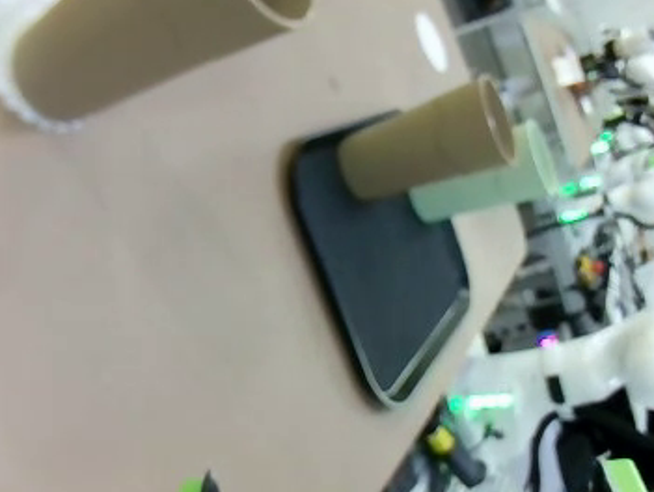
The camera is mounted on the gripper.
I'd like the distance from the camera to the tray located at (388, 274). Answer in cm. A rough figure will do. Close to 69 centimetres.
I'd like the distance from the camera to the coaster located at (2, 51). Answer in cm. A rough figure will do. Close to 35 centimetres.
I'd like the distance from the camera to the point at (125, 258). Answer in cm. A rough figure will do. Close to 40 centimetres.
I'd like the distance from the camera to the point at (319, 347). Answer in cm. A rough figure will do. Close to 55 centimetres.
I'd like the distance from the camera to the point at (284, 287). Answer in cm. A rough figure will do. Close to 53 centimetres.
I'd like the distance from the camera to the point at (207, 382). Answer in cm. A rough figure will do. Close to 43 centimetres.
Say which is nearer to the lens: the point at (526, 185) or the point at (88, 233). It looks like the point at (88, 233) is nearer.
